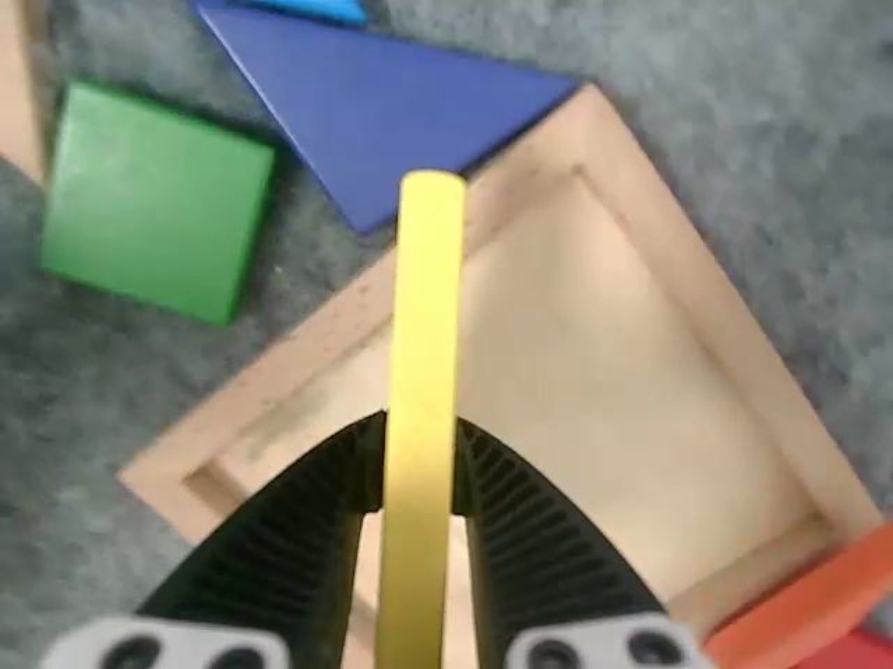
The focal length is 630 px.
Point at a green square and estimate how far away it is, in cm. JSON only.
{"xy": [159, 191], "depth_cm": 11.8}
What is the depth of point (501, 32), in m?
0.122
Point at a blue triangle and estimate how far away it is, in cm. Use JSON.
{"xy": [373, 108], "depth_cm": 11.5}
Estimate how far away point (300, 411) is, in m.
0.147
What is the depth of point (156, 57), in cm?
12.6
